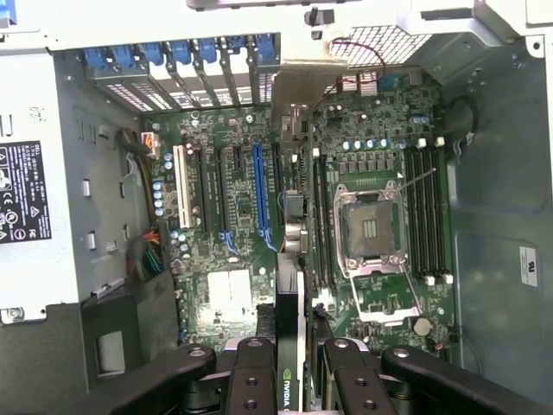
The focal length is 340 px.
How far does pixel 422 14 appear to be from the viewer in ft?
0.77

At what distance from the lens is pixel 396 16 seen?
21.8 centimetres

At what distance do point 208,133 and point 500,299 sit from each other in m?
0.33

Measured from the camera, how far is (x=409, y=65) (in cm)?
33.1

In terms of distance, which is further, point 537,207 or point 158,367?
point 537,207

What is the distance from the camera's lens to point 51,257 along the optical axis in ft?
0.72

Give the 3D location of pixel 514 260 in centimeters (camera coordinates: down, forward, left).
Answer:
(4.1, 28.0, -19.9)

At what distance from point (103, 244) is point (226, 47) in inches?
6.98

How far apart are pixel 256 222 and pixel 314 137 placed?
0.11 m

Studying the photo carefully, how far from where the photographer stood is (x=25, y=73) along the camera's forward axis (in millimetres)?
216

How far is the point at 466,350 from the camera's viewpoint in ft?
1.21

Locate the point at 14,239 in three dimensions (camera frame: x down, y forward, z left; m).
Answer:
(0.019, 0.219, 0.170)

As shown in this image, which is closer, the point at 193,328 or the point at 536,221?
the point at 536,221

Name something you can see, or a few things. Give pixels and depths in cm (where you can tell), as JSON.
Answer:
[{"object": "processor socket", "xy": [373, 226], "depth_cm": 37.2}, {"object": "gpu", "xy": [289, 285]}, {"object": "motherboard", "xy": [216, 285], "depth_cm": 36.7}]

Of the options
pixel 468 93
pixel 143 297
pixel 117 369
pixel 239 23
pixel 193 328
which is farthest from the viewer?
pixel 193 328

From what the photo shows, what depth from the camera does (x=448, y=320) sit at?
38.0cm

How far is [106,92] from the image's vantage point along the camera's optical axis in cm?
28.1

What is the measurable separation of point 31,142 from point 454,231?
39.0cm
